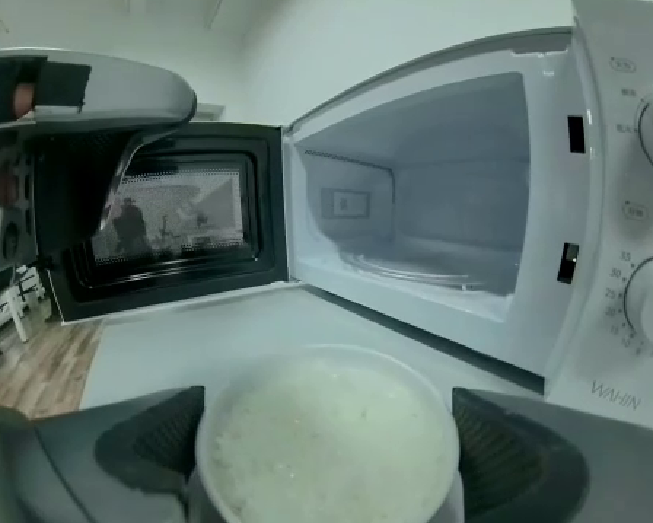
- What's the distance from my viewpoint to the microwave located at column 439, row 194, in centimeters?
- Approximately 39.1 cm.
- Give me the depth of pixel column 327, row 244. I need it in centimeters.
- Approximately 37.9 cm.
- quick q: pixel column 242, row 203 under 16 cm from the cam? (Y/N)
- N.
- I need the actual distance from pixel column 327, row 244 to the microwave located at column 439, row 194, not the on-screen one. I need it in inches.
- Approximately 9.2 in.
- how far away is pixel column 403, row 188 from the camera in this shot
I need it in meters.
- Approximately 0.447 m.
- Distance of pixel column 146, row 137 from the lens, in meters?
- Approximately 0.091 m.
